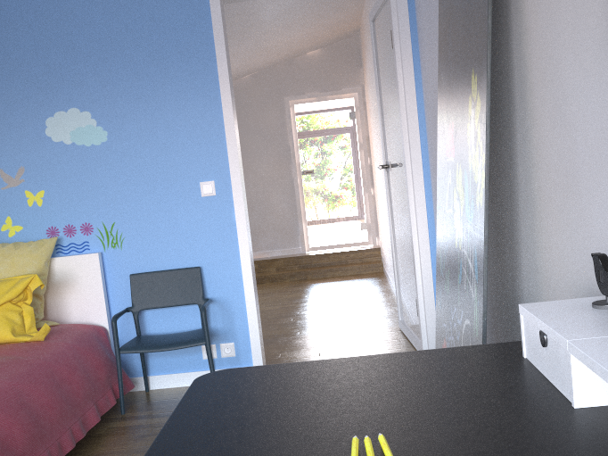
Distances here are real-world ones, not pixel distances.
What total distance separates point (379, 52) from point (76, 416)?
2863 millimetres

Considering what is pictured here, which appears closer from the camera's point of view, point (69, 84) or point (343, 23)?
point (69, 84)

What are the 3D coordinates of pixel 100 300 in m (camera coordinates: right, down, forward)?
(-1.12, 0.40, 4.30)

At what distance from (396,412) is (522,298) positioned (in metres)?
1.24

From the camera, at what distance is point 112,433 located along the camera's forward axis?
12.1 feet

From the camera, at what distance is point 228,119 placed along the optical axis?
428 centimetres

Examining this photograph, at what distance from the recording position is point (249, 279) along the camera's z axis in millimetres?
4339

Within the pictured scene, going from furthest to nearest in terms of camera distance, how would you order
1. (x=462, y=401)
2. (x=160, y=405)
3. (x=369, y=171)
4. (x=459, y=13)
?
(x=369, y=171) > (x=160, y=405) > (x=459, y=13) > (x=462, y=401)

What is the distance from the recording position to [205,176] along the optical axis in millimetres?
4316

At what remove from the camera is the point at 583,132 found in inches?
63.7

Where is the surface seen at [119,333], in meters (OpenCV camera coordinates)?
(-1.04, 0.59, 4.40)

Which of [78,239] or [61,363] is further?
[78,239]

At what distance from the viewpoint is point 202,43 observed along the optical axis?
4.26 meters

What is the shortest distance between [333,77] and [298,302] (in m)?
3.59

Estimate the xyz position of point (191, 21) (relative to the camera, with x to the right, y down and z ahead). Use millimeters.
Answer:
(-602, -1095, 4254)

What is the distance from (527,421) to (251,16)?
665cm

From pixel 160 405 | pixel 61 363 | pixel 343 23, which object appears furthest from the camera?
pixel 343 23

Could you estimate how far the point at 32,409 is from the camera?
10.1ft

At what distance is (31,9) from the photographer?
4.28 meters

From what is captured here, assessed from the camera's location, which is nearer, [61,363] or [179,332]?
[61,363]

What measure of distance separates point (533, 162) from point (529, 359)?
0.80m

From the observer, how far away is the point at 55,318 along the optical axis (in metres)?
4.32

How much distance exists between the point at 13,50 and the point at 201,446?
146 inches
